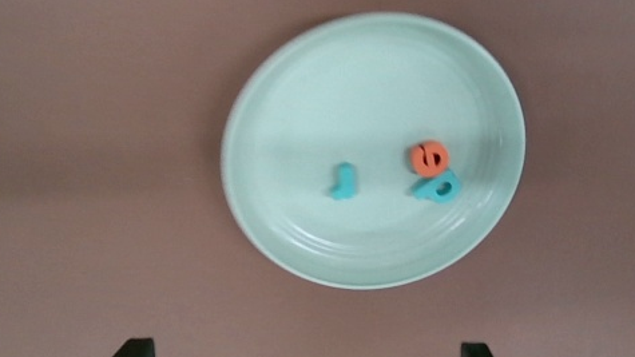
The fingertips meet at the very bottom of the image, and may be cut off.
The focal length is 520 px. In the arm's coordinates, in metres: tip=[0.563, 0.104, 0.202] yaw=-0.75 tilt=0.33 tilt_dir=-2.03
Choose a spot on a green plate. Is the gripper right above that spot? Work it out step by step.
Green plate: pixel (368, 86)
Spot straight below the gripper: (297, 131)
Offset right in the picture ≈ 0.047 m
Offset up in the picture ≈ 0.029 m
Picture right, in the arm's axes = (cos(yaw), sin(yaw)) = (cos(-0.75), sin(-0.75)) = (0.732, -0.682)
Picture up, in the arm's axes = (-sin(yaw), cos(yaw)) = (0.682, 0.732)
Move = offset right * picture right + offset up * picture up = 0.047 * (0.732, -0.682) + 0.029 * (0.682, 0.732) = (0.054, -0.011) m
Target = tip + move = (0.563, 0.104) + (0.054, -0.011) = (0.617, 0.093) m
Length of the move = sqrt(0.054^2 + (-0.011)^2) = 0.055 m
Lined up (within 0.02 m)? 0.055 >= 0.02, so no
